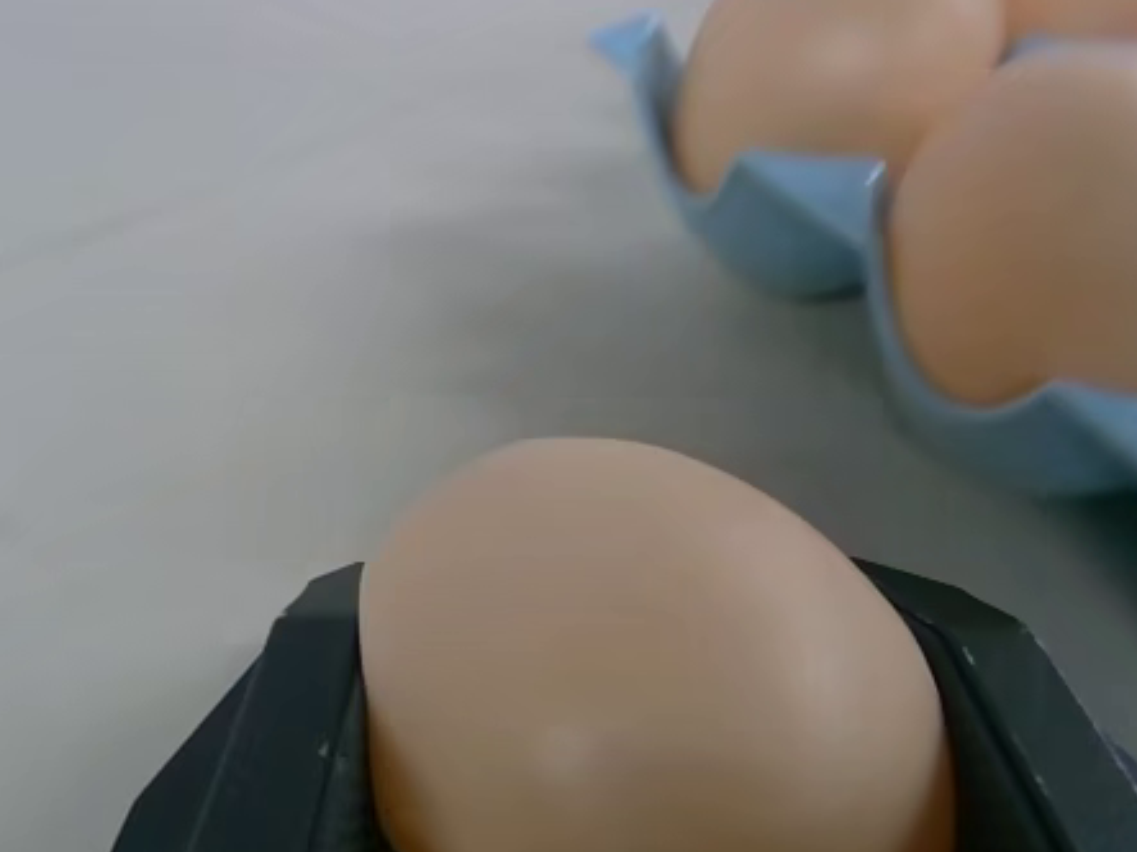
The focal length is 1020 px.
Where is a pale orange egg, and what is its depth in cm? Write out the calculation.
Position in the image: (858, 21)
Edges: (689, 56), (1002, 17)
Size in the image = sqrt((1002 - 689)^2 + (56 - 17)^2) = 315 px
Physical size: about 3.9 cm
Depth = focal length * physical size / size in the image = 1020 * 3.9 / 315 = 12.6 cm
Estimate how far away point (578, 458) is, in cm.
8.2
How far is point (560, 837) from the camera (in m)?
0.07
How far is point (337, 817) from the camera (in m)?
0.07
